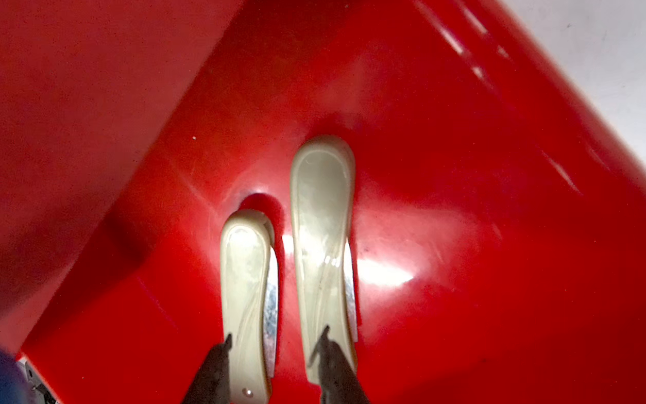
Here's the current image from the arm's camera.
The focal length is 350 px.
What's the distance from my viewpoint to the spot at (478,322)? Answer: 134 millimeters
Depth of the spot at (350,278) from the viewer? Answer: 134 millimeters
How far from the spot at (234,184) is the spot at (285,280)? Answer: 43 millimeters
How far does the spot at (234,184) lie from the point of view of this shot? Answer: 138 millimeters
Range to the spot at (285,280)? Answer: 149 millimeters
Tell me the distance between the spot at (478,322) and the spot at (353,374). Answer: 67 millimeters
